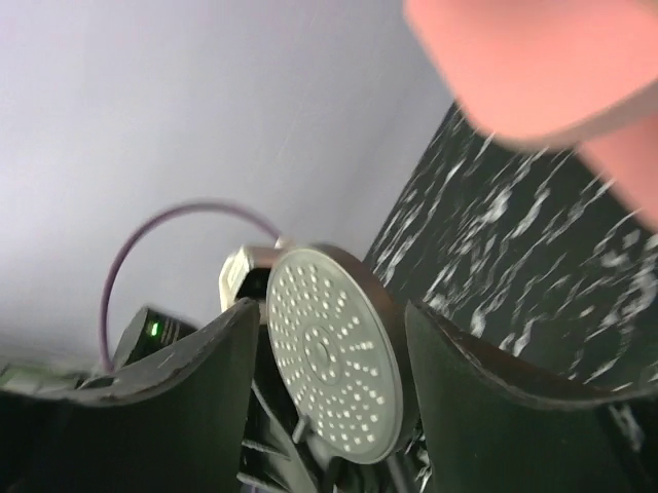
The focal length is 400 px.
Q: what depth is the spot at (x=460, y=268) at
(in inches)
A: About 19.1 inches
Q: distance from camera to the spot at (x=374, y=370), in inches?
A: About 7.2 inches
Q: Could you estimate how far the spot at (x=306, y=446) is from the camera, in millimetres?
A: About 250 millimetres
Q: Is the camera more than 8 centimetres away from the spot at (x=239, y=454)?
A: Yes
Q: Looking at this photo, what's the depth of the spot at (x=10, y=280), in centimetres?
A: About 69.1 centimetres
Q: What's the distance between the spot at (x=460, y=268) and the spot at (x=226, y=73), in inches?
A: About 17.5 inches
